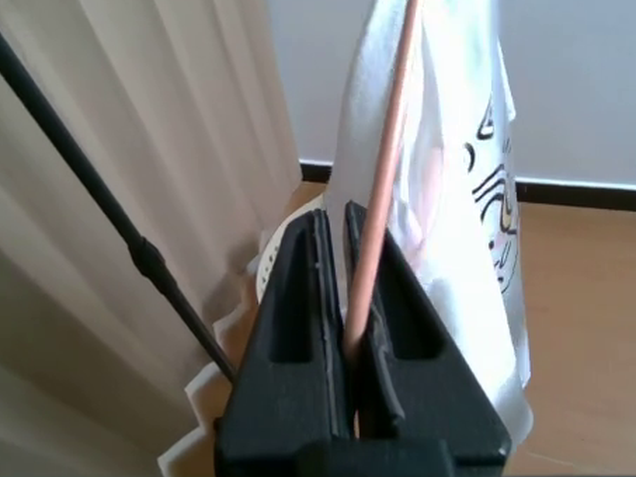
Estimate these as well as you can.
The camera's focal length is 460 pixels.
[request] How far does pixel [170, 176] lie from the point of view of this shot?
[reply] 2.9ft.
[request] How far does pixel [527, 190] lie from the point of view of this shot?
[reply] 4.8ft.
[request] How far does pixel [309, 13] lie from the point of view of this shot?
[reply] 4.1ft.
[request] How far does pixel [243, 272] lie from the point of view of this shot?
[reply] 4.1ft.
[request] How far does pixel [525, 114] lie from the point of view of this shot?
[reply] 4.2ft.
